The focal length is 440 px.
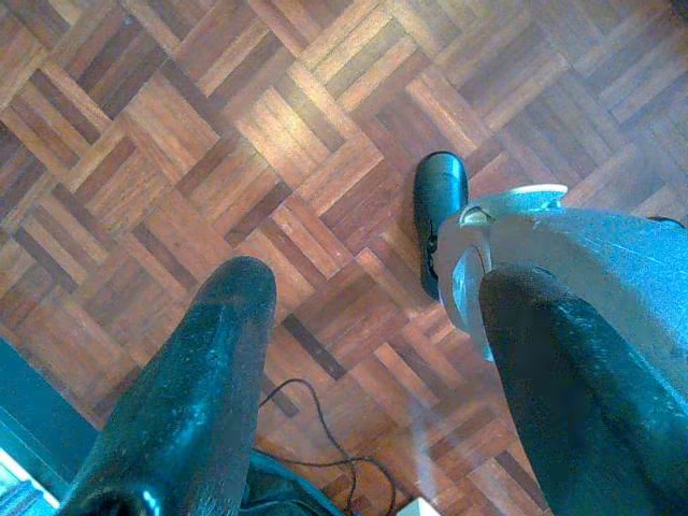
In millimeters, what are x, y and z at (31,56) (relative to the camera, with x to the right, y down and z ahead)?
(-461, -295, 637)

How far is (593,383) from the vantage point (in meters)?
0.06

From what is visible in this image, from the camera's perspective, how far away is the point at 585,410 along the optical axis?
2.41 inches

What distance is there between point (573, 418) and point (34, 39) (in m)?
0.82

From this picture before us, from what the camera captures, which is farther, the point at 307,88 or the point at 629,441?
the point at 307,88

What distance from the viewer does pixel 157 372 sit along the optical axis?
0.06 meters

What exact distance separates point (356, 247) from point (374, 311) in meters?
0.10

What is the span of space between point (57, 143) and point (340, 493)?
73.1cm

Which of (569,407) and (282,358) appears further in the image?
(282,358)

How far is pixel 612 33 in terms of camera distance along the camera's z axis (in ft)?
1.84

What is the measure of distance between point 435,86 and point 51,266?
2.192ft

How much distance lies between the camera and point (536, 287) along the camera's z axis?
3.24 inches

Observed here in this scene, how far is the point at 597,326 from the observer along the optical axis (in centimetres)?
6.8

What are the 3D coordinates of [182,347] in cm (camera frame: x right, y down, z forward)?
(-2.4, 1.3, 6.4)

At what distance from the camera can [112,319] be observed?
72.3 cm

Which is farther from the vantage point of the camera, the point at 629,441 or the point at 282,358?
the point at 282,358

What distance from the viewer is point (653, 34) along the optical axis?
22.00 inches

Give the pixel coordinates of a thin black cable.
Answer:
(323, 423)
